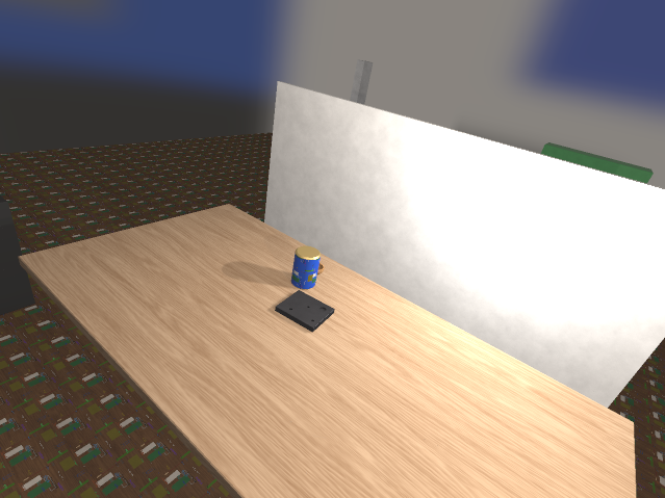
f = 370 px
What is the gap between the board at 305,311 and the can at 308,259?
22 mm
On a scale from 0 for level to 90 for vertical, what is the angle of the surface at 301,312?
0°
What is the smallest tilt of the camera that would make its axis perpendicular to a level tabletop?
62°
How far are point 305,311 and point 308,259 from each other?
146 mm
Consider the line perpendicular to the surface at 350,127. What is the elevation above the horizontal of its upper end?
0°
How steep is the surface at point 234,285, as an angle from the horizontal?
0°
